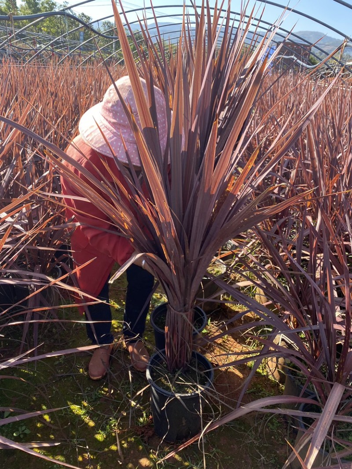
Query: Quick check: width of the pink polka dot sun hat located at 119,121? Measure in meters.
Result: ~0.30 m
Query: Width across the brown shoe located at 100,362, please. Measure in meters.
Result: ~0.08 m
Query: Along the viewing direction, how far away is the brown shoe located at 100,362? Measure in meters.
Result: ~1.83 m
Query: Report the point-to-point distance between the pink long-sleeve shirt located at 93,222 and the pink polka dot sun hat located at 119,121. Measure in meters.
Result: ~0.36 m
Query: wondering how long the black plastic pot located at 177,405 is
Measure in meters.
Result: ~0.33 m
